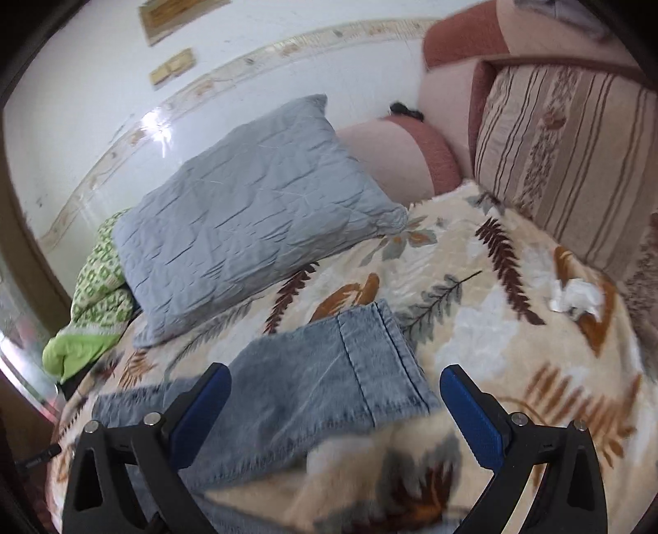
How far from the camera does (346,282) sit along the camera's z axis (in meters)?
0.40

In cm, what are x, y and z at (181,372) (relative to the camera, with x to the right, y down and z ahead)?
(-26.4, 14.3, 36.3)

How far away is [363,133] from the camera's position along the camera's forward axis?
556mm

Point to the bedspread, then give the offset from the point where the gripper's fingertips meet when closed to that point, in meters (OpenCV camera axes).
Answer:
[514, 329], offset (0.199, 0.007, 0.095)

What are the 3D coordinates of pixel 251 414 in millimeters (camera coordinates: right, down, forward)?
(-87, 133, 235)

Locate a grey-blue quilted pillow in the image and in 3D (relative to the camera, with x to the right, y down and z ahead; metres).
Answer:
(255, 209), at (-0.142, -0.146, 0.427)

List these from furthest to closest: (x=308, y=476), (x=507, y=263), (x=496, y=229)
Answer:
(x=496, y=229)
(x=507, y=263)
(x=308, y=476)

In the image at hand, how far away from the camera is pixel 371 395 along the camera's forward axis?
0.21 metres

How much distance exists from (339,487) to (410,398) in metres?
0.10

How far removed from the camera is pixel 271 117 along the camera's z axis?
1.454ft

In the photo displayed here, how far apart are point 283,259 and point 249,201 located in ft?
0.43

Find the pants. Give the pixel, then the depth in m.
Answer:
[329, 370], 0.257 m

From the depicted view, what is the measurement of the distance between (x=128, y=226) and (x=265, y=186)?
385 millimetres

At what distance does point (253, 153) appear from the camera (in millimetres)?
440

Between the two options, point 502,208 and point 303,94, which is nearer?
point 502,208

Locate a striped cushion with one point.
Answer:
[568, 156]

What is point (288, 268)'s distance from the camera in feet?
1.48

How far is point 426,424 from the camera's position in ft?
0.64

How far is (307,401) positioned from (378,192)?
36.6 centimetres

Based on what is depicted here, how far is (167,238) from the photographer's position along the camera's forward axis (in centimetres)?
44.7

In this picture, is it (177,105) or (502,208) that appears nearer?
(502,208)
